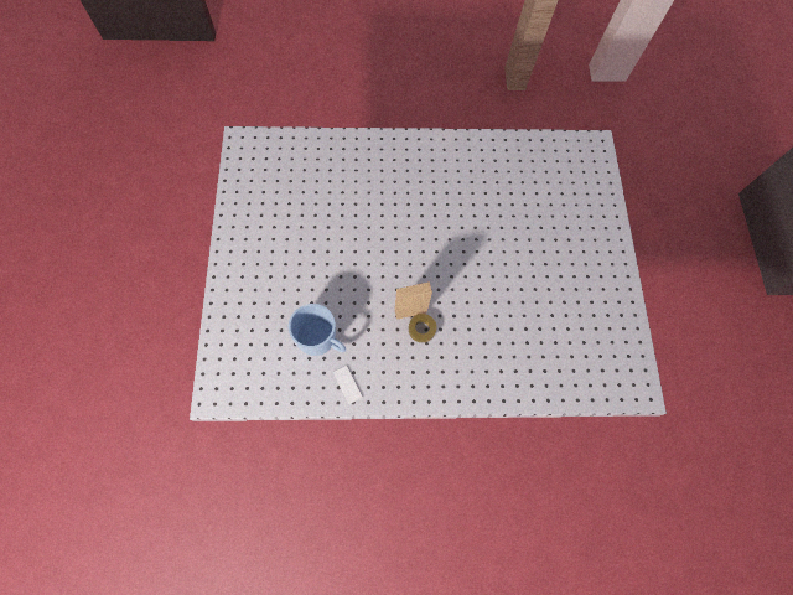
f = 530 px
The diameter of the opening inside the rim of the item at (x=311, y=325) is 8 centimeters.
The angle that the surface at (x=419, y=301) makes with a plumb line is 0°.
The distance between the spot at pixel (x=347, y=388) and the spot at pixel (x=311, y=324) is 16 centimeters.
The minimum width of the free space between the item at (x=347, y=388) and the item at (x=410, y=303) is 15 centimeters.
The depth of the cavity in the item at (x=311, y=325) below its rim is 8 centimeters.
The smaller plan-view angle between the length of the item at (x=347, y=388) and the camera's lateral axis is 62°.
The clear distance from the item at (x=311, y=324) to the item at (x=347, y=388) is 3 centimeters.
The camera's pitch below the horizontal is 69°.
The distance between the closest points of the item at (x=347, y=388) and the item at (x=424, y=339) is 15 centimeters.
